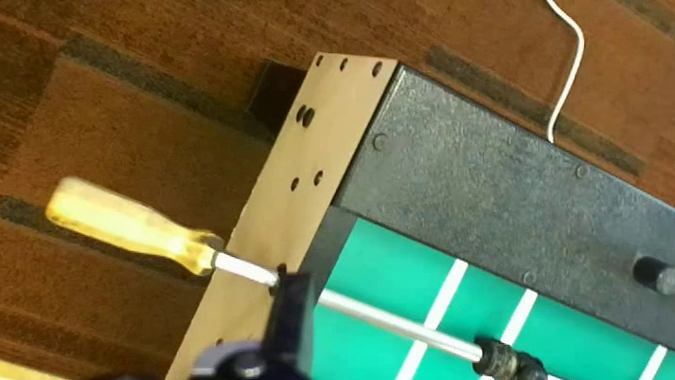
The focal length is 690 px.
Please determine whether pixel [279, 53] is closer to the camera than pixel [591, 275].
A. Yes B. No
B. No
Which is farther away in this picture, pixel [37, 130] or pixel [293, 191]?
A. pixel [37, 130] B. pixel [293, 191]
A. pixel [37, 130]
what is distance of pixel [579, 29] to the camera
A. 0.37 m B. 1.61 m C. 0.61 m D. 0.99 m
B. 1.61 m
